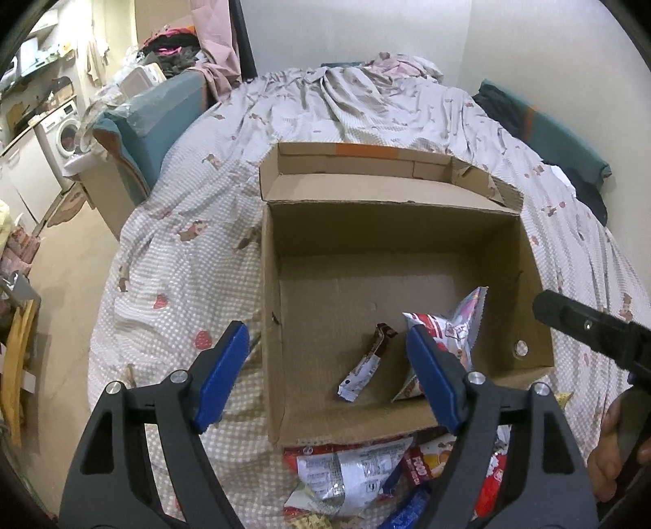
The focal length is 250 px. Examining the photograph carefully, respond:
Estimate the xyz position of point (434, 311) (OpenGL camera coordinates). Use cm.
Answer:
(12.9, -6.0, -27.7)

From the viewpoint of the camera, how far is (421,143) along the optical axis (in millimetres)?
527

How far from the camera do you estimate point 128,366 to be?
0.681ft

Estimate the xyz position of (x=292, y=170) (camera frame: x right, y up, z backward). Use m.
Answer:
(-0.050, 0.132, -0.347)

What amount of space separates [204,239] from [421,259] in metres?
0.30

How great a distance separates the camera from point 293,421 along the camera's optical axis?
0.18 metres

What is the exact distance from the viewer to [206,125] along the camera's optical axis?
0.48 metres

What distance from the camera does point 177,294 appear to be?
278 mm

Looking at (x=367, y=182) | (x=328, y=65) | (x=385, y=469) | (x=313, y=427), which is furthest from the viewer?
(x=328, y=65)

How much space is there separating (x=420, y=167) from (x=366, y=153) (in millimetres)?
94

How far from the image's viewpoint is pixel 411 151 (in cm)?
35.6

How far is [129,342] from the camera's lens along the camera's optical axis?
0.793ft

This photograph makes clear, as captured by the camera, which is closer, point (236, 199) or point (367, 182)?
point (367, 182)

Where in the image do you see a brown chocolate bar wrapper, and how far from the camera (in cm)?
(364, 363), 23.1 cm

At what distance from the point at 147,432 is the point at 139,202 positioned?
396 millimetres

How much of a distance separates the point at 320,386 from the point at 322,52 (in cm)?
157.8

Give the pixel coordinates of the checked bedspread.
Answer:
[163, 293]

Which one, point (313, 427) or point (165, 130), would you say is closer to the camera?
point (313, 427)

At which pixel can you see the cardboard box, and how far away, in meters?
[479, 240], 0.280 meters

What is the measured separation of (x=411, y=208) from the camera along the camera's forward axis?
21.2 centimetres
